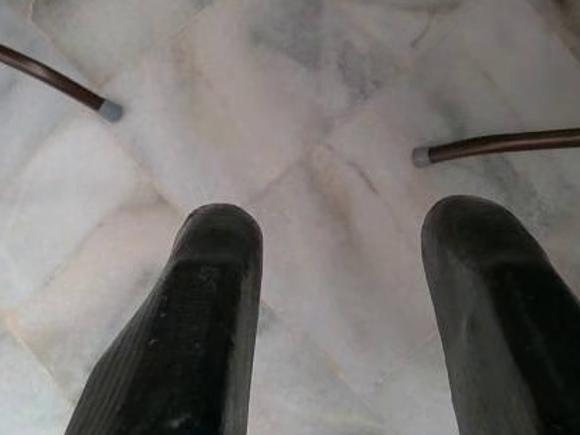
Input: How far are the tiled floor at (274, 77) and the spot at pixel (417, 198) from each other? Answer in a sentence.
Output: Going straight from the tiled floor at (274, 77) to the spot at pixel (417, 198) covers 27 centimetres.
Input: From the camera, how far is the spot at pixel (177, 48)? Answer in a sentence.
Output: From the lens, the spot at pixel (177, 48) is about 83 centimetres away.
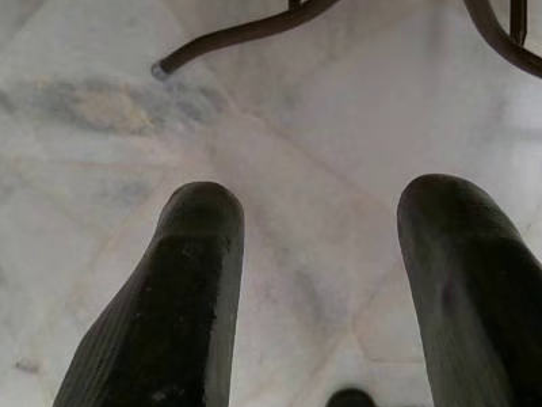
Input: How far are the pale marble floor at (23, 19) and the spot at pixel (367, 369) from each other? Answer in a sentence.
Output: Going straight from the pale marble floor at (23, 19) to the spot at pixel (367, 369) covers 70 centimetres.
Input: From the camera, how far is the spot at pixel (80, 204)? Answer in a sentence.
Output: From the lens, the spot at pixel (80, 204) is about 75 centimetres away.
